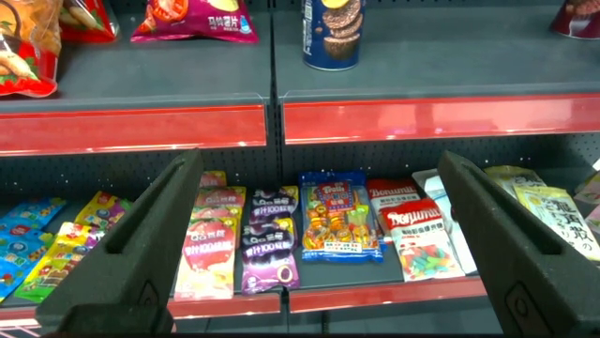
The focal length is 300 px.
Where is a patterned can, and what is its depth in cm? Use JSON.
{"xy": [332, 17], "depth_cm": 31.3}
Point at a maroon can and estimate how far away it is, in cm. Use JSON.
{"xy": [576, 23], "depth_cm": 42.1}
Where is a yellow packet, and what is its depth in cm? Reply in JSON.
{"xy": [548, 202], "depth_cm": 70.2}
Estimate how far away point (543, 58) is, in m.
0.379
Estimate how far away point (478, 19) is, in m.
0.490
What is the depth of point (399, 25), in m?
0.465
